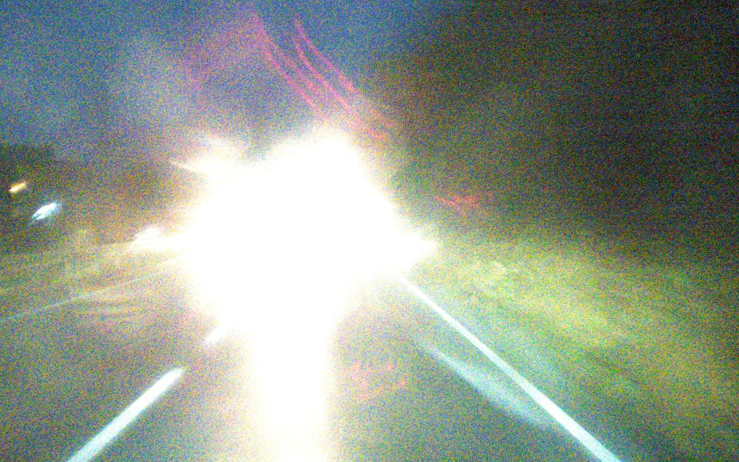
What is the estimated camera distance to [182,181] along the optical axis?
32.5 metres

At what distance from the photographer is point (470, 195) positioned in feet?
102

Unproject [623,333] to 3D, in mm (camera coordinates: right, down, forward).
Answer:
(3336, 1278, 9972)

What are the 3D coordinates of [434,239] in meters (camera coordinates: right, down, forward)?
(2.59, 0.31, 30.17)

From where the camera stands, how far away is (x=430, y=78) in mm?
30163

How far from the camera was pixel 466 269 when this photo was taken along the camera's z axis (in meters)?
20.0

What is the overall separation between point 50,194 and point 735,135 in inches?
1381

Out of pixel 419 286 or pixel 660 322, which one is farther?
pixel 419 286

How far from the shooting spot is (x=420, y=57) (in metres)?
29.8

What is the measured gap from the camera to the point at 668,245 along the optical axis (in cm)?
1093

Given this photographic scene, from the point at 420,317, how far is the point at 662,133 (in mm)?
6511

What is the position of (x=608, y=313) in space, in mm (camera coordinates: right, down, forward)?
(3368, 1112, 10714)

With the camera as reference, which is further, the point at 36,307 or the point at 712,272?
the point at 36,307

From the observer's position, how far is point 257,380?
7272 mm

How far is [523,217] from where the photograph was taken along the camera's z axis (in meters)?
23.0

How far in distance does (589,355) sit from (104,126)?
117 ft

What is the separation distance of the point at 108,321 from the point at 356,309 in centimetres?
425

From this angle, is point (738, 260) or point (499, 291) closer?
point (738, 260)

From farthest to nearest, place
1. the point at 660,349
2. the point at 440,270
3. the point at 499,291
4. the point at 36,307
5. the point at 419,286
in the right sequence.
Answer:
the point at 440,270 → the point at 419,286 → the point at 499,291 → the point at 36,307 → the point at 660,349

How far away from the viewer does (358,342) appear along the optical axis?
9.62 metres

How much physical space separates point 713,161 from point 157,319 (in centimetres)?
878

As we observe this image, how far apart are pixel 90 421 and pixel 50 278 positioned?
12819mm

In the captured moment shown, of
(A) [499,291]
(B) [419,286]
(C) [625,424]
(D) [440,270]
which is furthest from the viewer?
(D) [440,270]
